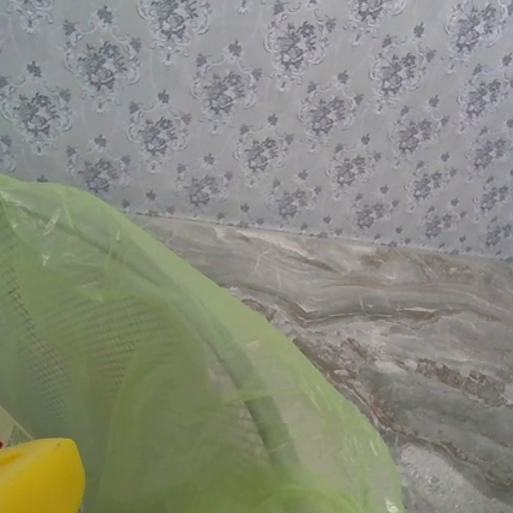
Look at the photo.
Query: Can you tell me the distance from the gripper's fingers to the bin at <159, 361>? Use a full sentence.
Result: The bin at <159, 361> lies roughly 8.7 cm from the fingertips.
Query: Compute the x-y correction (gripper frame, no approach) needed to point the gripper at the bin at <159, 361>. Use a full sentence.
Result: The alignment correction needed for the bin at <159, 361> in the tool frame is 5.3 cm left and 2.0 cm down.
